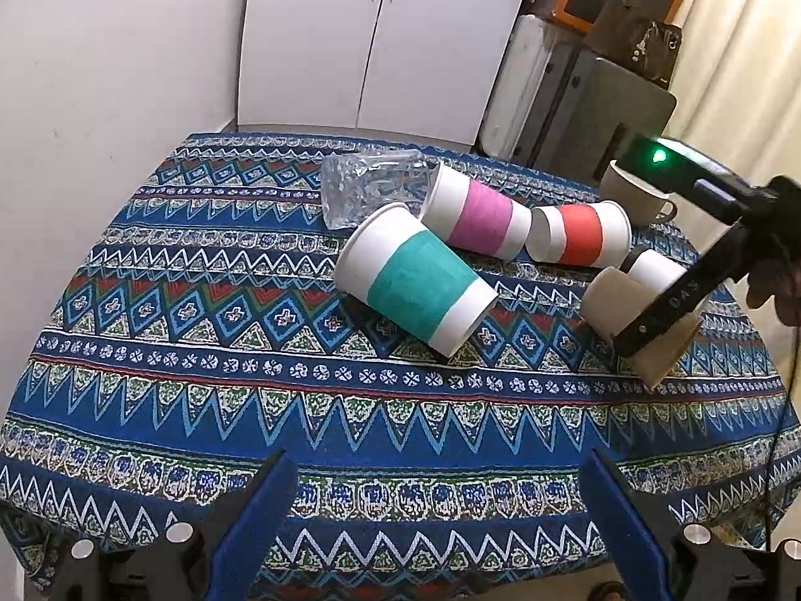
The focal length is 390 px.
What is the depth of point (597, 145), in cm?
101.6
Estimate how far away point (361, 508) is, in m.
0.187
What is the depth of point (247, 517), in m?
0.079
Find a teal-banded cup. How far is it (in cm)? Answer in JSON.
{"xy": [391, 263], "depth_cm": 23.0}
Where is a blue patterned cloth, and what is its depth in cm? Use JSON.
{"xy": [201, 343], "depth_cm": 22.3}
